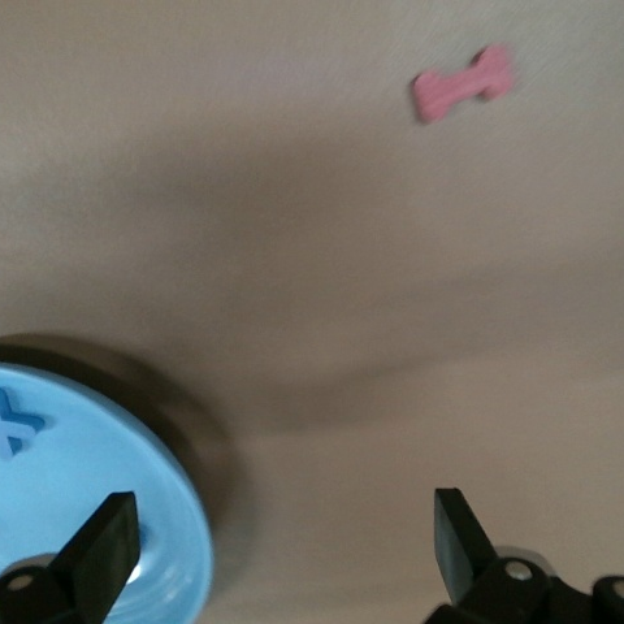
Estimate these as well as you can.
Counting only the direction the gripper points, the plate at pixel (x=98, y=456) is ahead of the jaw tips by 8.5 cm.
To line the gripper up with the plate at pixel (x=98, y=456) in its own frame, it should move 10.0 cm left and 2.1 cm down.
